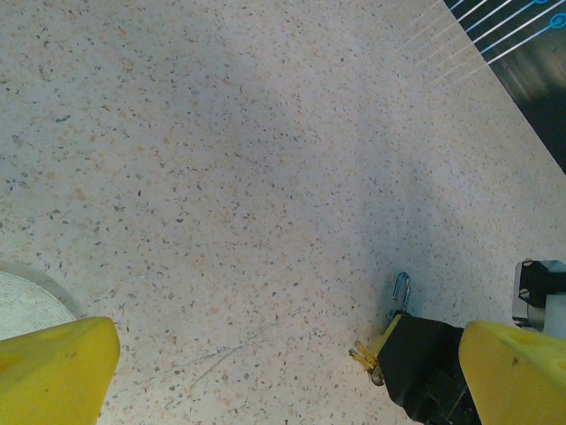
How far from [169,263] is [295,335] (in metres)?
0.099

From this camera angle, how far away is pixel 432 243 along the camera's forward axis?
1.090 feet

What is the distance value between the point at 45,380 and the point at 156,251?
0.454 feet

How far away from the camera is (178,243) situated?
21.1cm

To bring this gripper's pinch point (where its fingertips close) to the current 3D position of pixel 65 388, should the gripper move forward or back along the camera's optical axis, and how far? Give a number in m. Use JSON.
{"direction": "back", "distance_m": 0.018}

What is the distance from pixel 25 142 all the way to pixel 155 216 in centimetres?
7.7

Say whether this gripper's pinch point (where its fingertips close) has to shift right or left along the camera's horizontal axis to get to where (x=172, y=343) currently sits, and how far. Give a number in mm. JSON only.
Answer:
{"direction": "left", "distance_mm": 64}

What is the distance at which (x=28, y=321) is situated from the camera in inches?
6.29

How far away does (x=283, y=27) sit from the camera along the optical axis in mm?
299

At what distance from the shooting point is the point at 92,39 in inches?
8.39

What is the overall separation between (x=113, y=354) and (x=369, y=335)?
0.216 metres

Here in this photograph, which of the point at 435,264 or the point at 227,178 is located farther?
the point at 435,264

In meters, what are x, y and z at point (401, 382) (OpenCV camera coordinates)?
(0.074, 0.107, 0.215)

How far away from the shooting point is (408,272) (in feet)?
1.003

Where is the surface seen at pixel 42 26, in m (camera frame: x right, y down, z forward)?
(-0.141, -0.109, 0.200)

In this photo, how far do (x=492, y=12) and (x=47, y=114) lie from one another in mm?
517

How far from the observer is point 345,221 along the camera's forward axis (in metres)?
0.282

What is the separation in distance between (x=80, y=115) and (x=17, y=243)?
0.260 feet

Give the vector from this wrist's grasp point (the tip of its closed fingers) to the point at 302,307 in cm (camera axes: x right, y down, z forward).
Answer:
(1.3, 3.4, 15.1)

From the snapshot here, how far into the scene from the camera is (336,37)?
330mm

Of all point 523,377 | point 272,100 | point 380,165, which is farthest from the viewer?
point 380,165

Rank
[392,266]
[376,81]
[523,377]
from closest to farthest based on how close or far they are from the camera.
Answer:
1. [523,377]
2. [392,266]
3. [376,81]

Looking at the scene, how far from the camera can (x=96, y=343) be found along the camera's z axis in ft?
0.280

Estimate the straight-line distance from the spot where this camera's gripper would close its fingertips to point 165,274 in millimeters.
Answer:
131

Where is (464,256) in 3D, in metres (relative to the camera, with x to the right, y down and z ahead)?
(0.188, 0.046, 0.354)

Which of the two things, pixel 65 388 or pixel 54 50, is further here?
pixel 54 50

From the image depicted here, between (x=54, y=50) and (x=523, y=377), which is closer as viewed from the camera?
(x=523, y=377)
